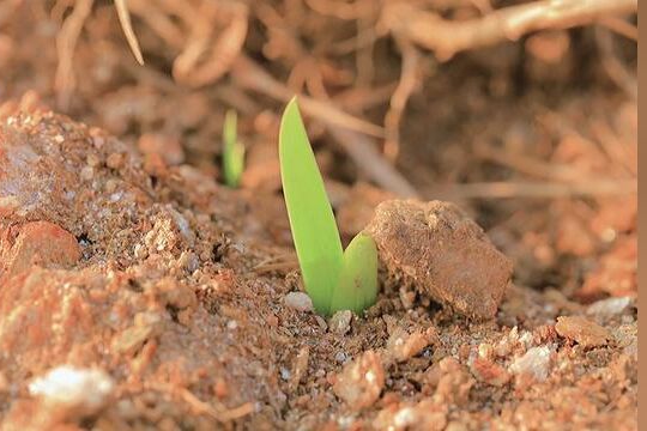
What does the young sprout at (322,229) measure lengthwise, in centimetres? Roughly 3.9 cm
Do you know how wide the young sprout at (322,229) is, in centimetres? Roughly 1.4 cm
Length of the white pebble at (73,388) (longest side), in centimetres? Roughly 1.3 cm
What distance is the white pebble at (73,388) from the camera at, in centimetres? Roughly 21.7 cm
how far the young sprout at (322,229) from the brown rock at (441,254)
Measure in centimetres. Roughly 2.4 cm
